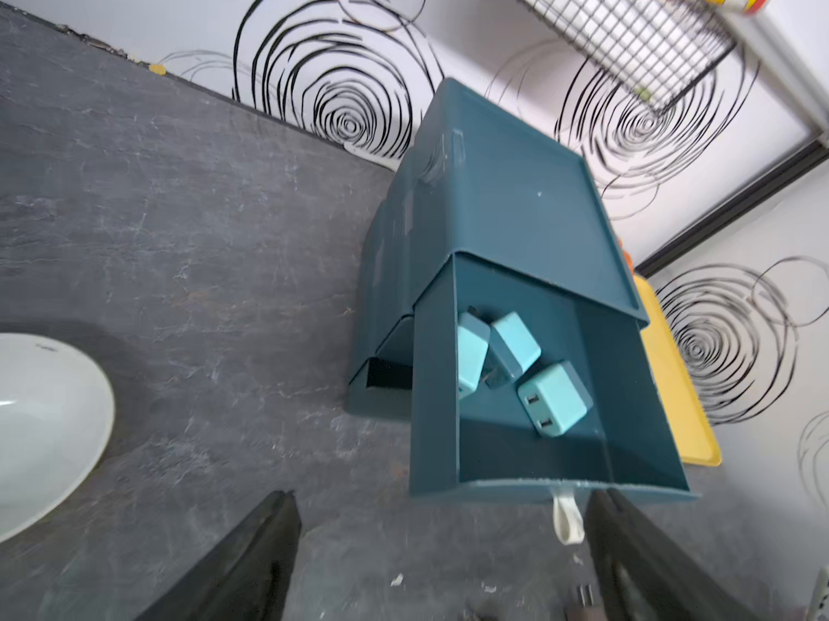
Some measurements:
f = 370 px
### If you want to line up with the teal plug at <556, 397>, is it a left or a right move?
Right

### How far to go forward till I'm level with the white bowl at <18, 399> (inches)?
4.9 in

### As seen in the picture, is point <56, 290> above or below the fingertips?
Above

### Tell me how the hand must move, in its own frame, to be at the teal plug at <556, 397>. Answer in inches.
3.3 in to the right; 3.8 in down; 5.8 in forward

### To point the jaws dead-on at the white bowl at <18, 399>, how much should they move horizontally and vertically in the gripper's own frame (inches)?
11.1 in to the left; 3.0 in down

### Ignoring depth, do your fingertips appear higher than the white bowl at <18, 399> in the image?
No

